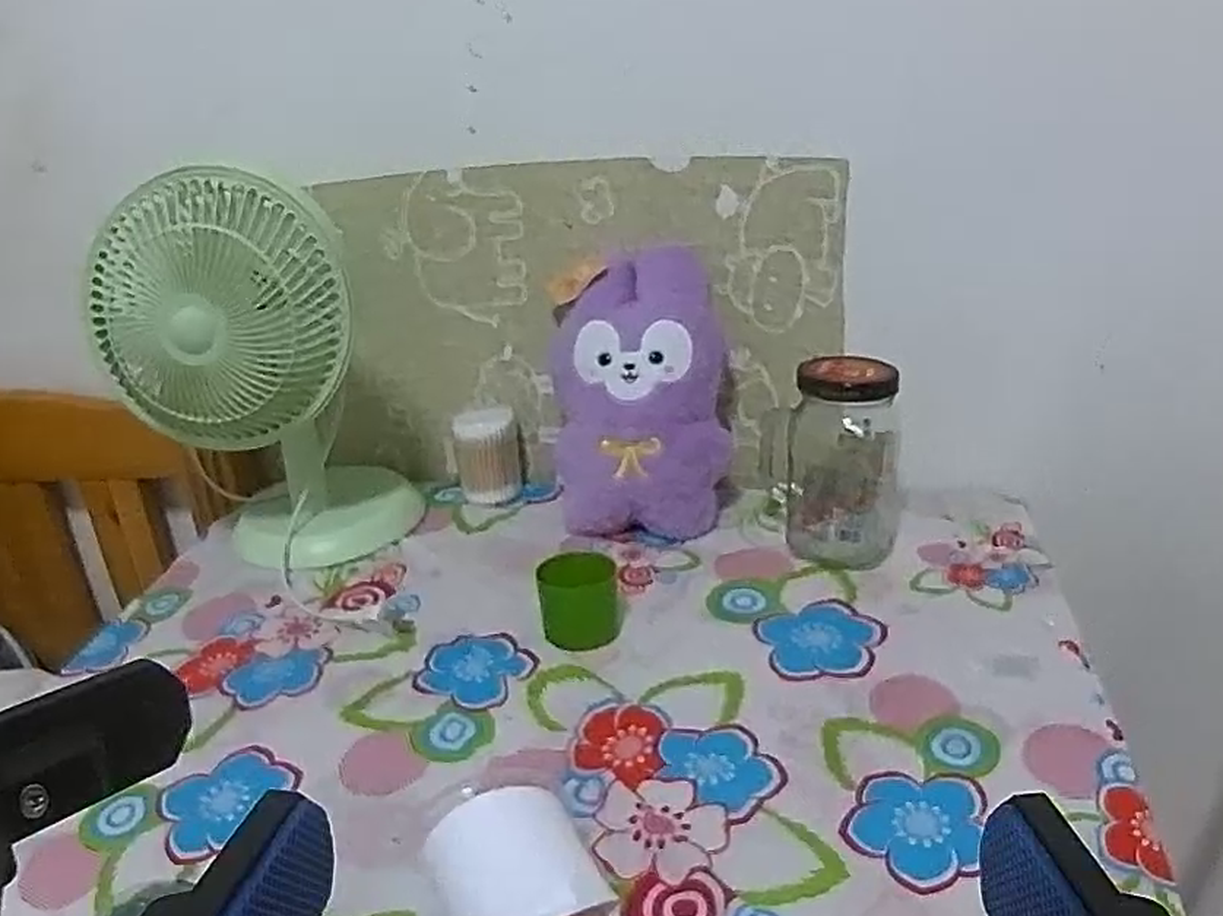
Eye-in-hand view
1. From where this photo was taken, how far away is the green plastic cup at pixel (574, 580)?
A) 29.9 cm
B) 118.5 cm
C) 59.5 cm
C
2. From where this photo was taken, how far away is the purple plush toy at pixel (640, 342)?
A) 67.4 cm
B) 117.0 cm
A
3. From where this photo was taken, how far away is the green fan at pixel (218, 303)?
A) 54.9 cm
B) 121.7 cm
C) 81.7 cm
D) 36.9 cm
A
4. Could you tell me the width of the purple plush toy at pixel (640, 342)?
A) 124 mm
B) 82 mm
A
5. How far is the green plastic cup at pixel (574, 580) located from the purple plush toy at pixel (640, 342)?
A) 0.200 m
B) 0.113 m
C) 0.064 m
A
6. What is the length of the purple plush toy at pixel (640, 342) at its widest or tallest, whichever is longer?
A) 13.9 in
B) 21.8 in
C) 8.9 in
C
